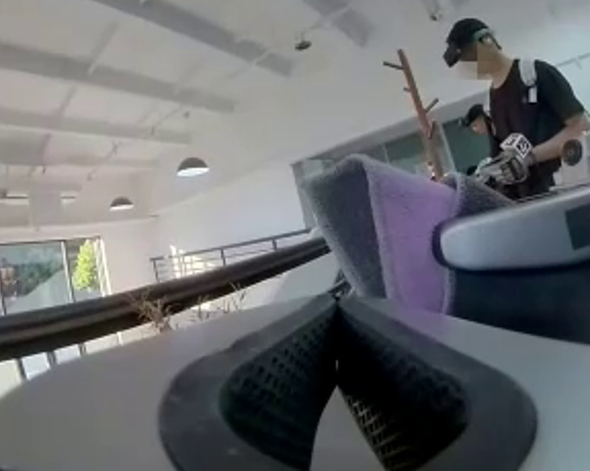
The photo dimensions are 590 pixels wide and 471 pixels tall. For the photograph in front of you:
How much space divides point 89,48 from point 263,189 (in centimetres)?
362.5

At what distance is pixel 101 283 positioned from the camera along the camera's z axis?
703.8 cm

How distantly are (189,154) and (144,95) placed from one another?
212.9 centimetres

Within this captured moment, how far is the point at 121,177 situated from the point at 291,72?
5124 millimetres

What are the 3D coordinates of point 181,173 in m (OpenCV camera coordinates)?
(-1.840, -0.939, 4.853)

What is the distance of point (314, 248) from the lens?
1291 mm

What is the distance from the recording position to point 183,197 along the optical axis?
686.1 cm

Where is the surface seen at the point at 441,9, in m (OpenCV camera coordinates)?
(1.958, -2.957, 3.107)

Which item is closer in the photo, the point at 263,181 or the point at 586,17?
the point at 586,17

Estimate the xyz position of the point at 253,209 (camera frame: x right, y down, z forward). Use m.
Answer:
(-0.798, -0.470, 5.942)

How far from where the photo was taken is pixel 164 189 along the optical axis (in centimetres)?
709.8

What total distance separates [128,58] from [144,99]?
1100 millimetres

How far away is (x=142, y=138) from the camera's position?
18.683 feet

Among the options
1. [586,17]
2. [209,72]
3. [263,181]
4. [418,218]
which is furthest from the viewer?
[263,181]

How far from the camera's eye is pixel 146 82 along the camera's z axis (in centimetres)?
437.5

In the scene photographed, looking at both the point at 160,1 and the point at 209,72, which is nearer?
the point at 160,1

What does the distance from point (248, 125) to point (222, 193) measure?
1.501 metres

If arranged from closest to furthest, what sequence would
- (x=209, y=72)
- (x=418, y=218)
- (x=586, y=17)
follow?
(x=418, y=218), (x=586, y=17), (x=209, y=72)

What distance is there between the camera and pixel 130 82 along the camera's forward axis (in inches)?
164.55

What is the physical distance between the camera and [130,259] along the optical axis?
715.7 cm

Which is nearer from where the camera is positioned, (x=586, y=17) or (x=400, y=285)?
(x=400, y=285)

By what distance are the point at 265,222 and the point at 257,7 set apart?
12.123ft

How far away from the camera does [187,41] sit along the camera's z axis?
360.0 centimetres
